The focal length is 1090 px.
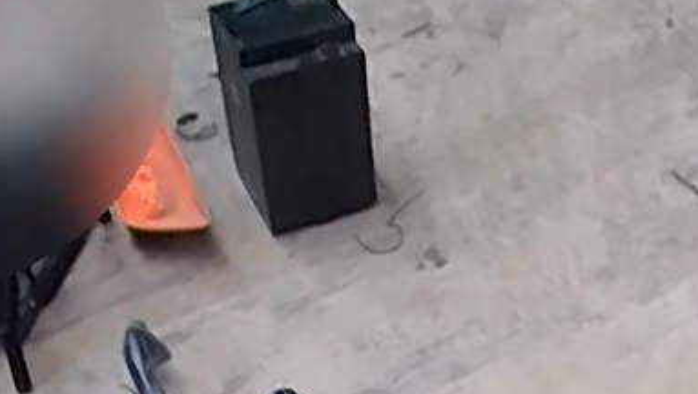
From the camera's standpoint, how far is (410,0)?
2.204m

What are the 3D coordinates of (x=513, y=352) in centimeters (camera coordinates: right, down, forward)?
(19.2, 18.3, 127.5)

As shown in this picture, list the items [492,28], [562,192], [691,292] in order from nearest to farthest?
[691,292] < [562,192] < [492,28]

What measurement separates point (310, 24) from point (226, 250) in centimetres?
32.0

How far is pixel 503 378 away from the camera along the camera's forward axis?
4.096 ft

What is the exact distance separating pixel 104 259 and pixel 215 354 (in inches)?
9.48

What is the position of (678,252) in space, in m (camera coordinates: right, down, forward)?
(0.434, 0.073, 1.437)

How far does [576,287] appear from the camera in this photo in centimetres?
135.9

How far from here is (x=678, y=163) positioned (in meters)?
1.602

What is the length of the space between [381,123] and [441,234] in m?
0.258

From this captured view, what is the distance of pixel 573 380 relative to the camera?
1.236m

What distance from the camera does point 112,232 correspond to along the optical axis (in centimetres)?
143.5

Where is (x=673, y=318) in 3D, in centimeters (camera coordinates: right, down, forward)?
(39.5, 14.8, 132.6)

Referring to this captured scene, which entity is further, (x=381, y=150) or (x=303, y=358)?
(x=381, y=150)

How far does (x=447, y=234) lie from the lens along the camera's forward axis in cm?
146.4

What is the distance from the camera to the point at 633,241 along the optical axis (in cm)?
145.9

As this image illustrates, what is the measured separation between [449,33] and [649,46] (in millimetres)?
353

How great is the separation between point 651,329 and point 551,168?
358mm

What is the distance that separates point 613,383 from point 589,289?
159 millimetres

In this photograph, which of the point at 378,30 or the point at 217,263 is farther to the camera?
the point at 378,30

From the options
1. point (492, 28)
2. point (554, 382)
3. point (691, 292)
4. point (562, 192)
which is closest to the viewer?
point (554, 382)

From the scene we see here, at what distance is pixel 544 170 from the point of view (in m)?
1.595

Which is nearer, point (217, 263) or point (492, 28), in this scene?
point (217, 263)
